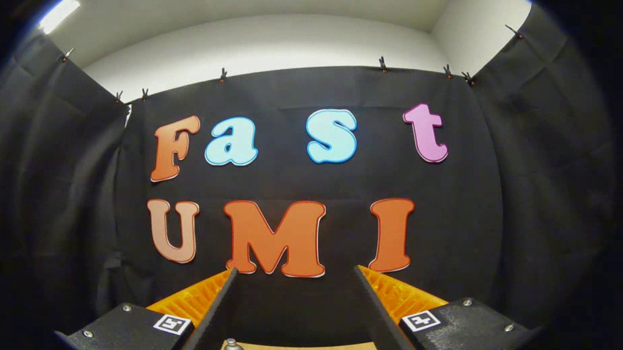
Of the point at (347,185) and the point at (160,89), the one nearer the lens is the point at (347,185).
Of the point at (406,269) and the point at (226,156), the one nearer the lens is the point at (406,269).
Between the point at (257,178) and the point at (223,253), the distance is 319 millimetres.
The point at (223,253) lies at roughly 657 millimetres from the camera.
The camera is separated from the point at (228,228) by 665 millimetres.
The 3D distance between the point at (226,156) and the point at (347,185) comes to 422 millimetres.
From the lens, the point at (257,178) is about 693 millimetres away.
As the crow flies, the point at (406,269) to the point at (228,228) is 596 millimetres.
